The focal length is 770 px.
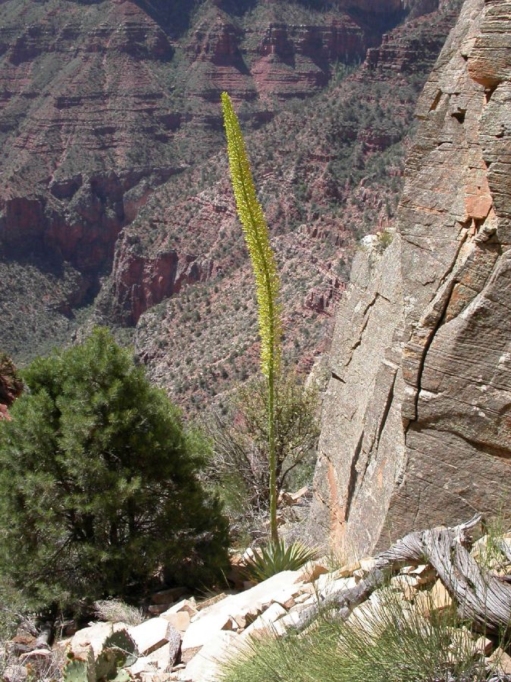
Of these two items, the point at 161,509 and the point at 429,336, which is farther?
the point at 161,509

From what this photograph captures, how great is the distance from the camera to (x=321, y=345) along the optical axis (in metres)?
29.8

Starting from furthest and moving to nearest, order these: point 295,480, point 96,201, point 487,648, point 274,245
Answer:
point 96,201 → point 274,245 → point 295,480 → point 487,648

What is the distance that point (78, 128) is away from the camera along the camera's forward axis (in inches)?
3130

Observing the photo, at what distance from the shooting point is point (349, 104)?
1928 inches

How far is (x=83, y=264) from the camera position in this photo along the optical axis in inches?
2995

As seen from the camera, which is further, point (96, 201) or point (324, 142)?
point (96, 201)

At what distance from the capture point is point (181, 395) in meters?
35.2

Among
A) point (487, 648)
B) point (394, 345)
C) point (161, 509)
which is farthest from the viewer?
point (161, 509)

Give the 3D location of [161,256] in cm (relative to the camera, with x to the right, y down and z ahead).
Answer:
(-700, -627, 5678)

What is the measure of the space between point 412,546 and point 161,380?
3308cm

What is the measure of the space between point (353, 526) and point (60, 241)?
237 feet

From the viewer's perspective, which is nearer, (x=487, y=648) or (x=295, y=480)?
(x=487, y=648)

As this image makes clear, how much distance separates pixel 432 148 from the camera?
6.29 meters

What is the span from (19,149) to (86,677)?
80886 millimetres

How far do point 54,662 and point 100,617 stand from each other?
2.08 metres

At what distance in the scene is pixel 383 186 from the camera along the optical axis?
3962 cm

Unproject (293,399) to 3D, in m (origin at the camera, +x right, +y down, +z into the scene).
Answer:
(0.68, 1.07, 13.94)

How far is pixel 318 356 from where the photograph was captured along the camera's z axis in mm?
29625

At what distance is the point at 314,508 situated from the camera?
28.0ft

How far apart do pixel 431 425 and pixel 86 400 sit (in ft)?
13.9

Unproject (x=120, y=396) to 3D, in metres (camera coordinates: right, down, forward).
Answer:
(-1.55, 0.64, 8.84)

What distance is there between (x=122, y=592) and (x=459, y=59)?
660cm
